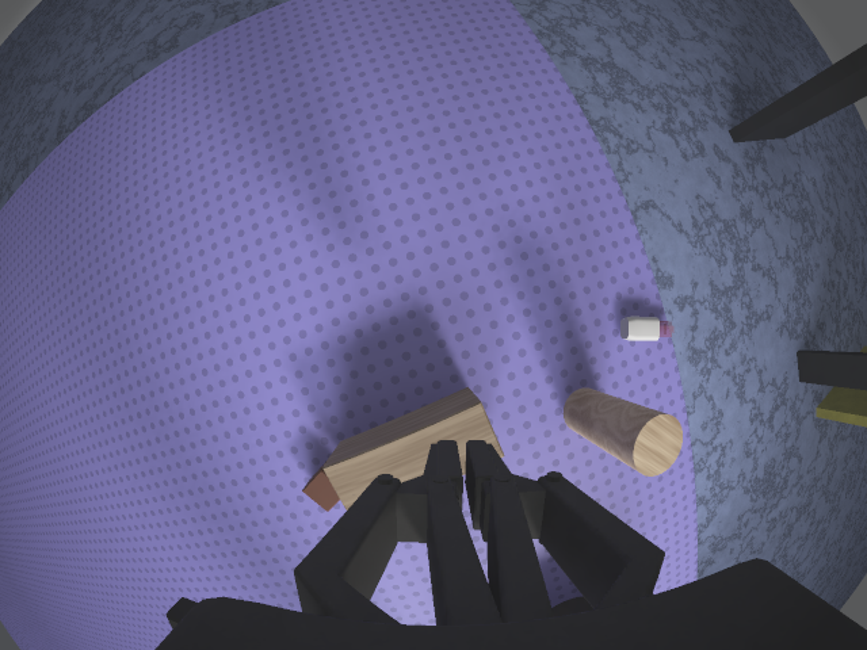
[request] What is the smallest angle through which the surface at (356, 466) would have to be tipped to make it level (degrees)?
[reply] 0°.
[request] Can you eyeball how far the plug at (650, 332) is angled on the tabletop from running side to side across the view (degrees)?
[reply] 1°.
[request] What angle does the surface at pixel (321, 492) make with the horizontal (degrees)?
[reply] 0°.
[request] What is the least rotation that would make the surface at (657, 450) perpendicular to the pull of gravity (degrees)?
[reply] 0°.
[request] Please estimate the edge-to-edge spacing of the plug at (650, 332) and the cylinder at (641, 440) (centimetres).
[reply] 4.1 cm.
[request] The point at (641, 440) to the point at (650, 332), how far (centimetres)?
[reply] 10.7 cm.
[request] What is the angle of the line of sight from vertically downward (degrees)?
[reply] 3°.
